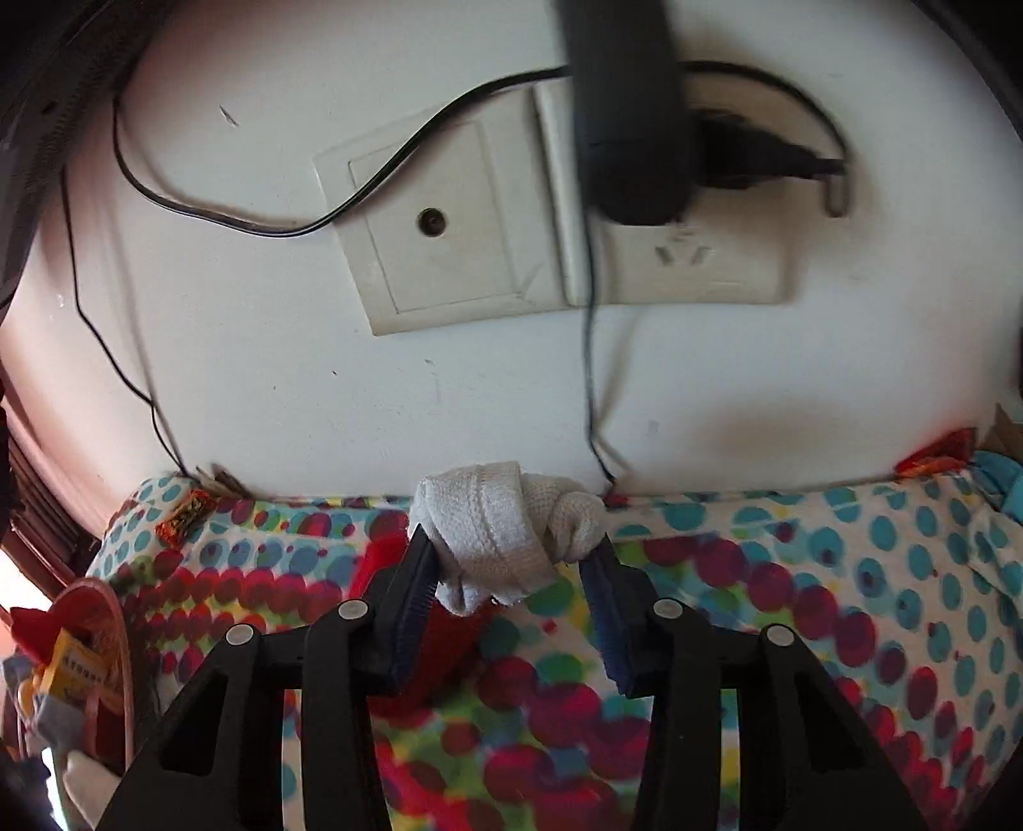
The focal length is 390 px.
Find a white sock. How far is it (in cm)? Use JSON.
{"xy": [506, 537], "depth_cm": 9.7}
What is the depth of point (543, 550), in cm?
9.7
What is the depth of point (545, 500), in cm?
10.2
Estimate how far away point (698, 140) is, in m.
0.062
